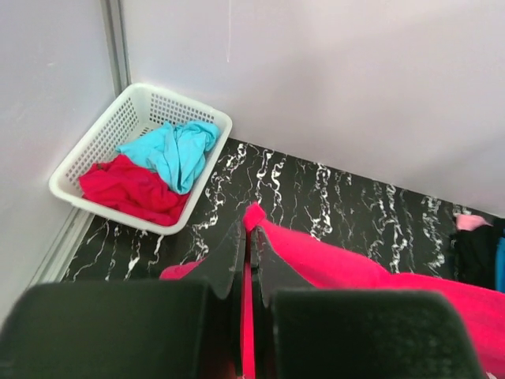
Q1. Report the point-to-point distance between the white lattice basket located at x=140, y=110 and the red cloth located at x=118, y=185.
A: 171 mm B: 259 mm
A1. B: 259 mm

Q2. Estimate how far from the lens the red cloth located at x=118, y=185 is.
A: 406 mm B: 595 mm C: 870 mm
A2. B: 595 mm

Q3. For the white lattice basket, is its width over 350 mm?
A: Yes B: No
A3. B: No

